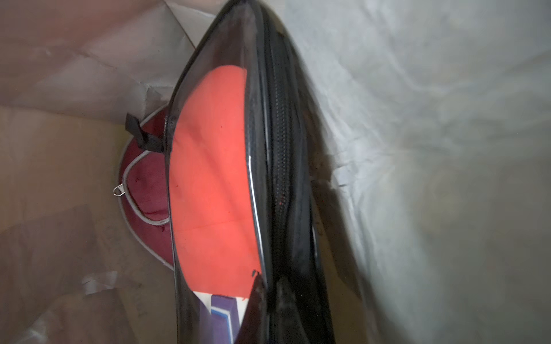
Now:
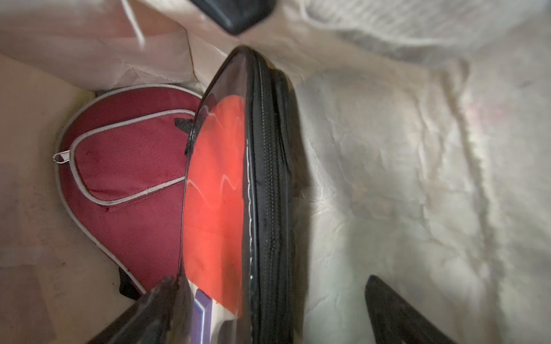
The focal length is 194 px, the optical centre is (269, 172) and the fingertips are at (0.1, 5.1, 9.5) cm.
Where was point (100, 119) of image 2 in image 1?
[139, 147]
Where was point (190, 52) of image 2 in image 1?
[187, 36]
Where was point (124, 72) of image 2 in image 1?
[146, 94]
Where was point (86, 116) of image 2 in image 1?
[130, 148]
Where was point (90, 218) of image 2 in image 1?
[152, 239]
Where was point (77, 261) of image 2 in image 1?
[151, 281]
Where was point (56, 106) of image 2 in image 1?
[105, 147]
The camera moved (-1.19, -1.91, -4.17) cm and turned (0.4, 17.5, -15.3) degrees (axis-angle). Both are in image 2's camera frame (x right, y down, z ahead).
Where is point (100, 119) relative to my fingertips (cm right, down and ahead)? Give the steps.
Same point in image 1: (139, 147)
Lens distortion: small
Without the rotation = (139, 147) rotated by (-0.4, -17.5, 15.3) degrees = (45, 87)
Disparity in x = 45 - 100 = -55 px
Pixels from centre = 45 - 269 = -224 px
Depth = (focal length · move right - pixels from centre · move ahead) / disparity = (194 · (-1.19) - (-224) · (-4.17)) / (-55) = (-230.86 - 934.08) / (-55) = -1164.94 / (-55) = 21.2 cm
Right of the camera ≈ -18.6 cm
Down from the camera ≈ -5.5 cm
From the fingertips = (right, down, depth) - fingertips = (-18.6, -5.5, 21.2) - (0.1, 5.1, 9.5) = (-18.7, -10.6, 11.7) cm
Would the fingertips close on that exact spot? no
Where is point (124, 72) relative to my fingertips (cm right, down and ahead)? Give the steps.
Same point in image 1: (146, 94)
Lens distortion: small
Without the rotation = (146, 94) rotated by (-0.4, -17.5, 15.3) degrees = (77, 27)
Disparity in x = 77 - 124 = -47 px
Pixels from centre = 77 - 269 = -192 px
Depth = (focal length · move right - pixels from centre · move ahead) / disparity = (194 · (-1.19) - (-192) · (-4.17)) / (-47) = (-230.86 - 800.64) / (-47) = -1031.5 / (-47) = 21.9 cm
Right of the camera ≈ -16.4 cm
Down from the camera ≈ -10.6 cm
From the fingertips = (right, down, depth) - fingertips = (-16.4, -10.6, 21.9) - (0.1, 5.1, 9.5) = (-16.5, -15.7, 12.4) cm
Would the fingertips close on that exact spot? no
